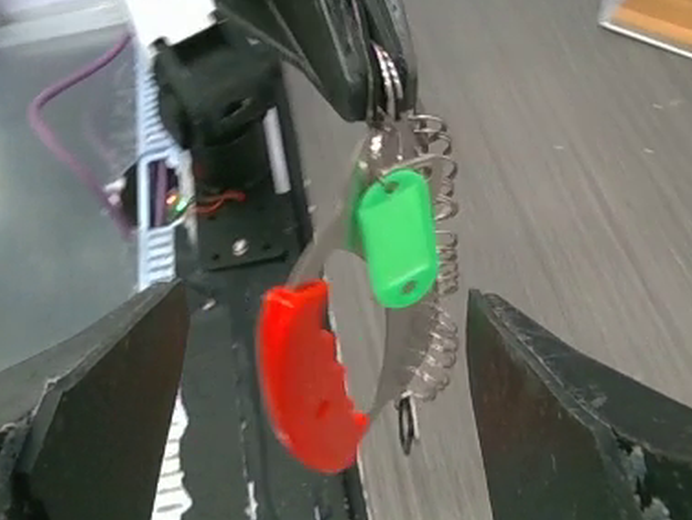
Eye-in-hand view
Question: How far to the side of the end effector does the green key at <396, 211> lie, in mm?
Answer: Right by 17 millimetres.

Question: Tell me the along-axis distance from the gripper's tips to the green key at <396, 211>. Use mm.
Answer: 31 millimetres.

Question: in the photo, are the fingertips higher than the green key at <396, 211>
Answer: No.

